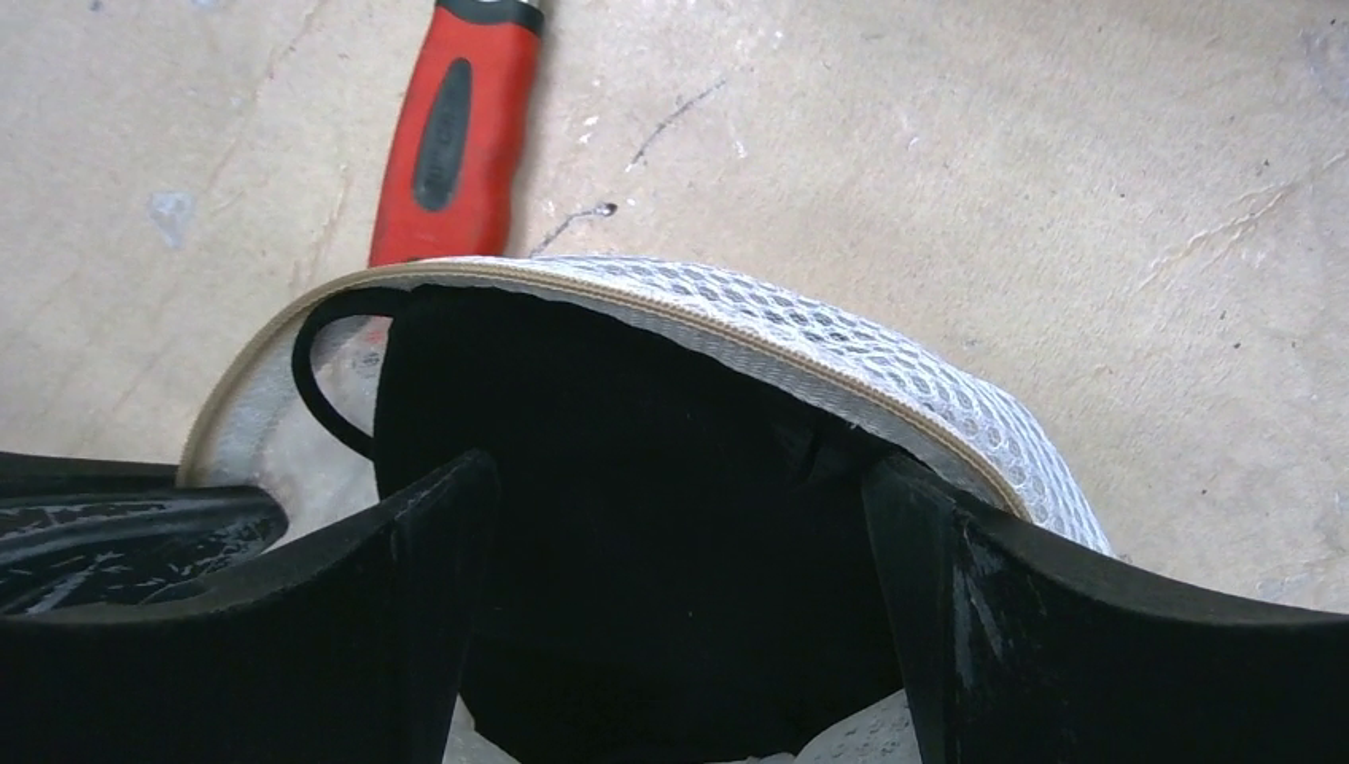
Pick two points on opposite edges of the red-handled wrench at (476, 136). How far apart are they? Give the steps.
True span ≈ 3.4 cm
Edges: (398, 124), (522, 144)
Span in the image = √((522 - 398)² + (144 - 124)²) = 126 px
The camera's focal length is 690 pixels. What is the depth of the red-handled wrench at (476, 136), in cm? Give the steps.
Distance = focal length × true span / span in the image = 690 × 3.4 / 126 = 18.6 cm
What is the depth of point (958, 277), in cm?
18.3
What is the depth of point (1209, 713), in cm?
5.4
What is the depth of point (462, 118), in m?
0.182
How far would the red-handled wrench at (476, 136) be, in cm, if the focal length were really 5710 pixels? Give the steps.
Distance = focal length × true span / span in the image = 5710 × 3.4 / 126 = 154.1 cm
